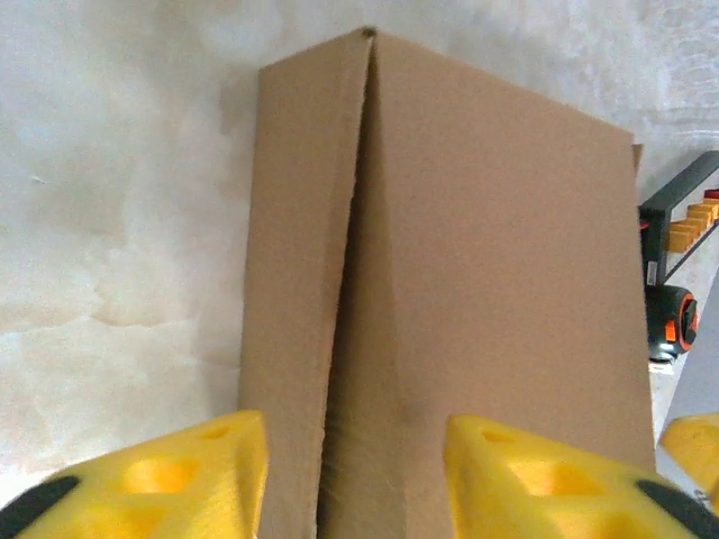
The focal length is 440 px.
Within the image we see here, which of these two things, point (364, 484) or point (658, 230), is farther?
point (658, 230)

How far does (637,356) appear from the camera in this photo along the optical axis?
0.175m

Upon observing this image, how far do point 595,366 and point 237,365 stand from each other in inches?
4.95

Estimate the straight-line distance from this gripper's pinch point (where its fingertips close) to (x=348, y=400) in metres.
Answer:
0.018

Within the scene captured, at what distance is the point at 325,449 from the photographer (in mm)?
119

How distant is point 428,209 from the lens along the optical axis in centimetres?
10.7

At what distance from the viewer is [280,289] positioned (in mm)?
125

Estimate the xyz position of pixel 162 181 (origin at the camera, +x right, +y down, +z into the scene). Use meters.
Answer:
(-0.053, -0.026, 0.124)

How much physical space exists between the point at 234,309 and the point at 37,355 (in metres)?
0.055

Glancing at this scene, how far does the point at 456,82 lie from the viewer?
113 mm

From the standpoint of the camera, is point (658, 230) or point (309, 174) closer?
point (309, 174)

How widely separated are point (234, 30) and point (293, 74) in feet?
0.091

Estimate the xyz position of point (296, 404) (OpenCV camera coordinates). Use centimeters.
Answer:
(-1.5, 3.6, 11.9)

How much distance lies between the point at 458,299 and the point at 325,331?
0.115 feet

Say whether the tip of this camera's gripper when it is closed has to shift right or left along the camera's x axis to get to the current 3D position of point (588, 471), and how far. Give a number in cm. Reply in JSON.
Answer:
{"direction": "right", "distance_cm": 3.5}

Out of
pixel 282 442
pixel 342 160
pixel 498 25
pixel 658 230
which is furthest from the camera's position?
pixel 658 230

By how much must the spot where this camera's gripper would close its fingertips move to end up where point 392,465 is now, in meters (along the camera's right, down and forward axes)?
(0.009, 0.010, 0.008)

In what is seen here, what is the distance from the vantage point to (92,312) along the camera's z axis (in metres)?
0.121

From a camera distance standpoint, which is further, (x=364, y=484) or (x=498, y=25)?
(x=498, y=25)

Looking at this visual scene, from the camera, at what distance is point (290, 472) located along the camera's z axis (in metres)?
0.123

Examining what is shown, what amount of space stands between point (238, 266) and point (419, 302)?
2.60 inches

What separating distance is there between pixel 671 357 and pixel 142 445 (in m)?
0.390

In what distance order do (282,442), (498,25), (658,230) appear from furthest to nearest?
(658,230), (498,25), (282,442)

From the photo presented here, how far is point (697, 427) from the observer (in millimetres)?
198

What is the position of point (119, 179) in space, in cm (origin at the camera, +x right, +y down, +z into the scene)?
(-6.2, -2.5, 11.7)

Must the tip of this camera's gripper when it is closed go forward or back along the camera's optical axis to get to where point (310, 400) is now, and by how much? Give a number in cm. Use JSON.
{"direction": "forward", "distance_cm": 2.0}

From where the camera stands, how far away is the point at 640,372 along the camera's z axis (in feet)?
0.580
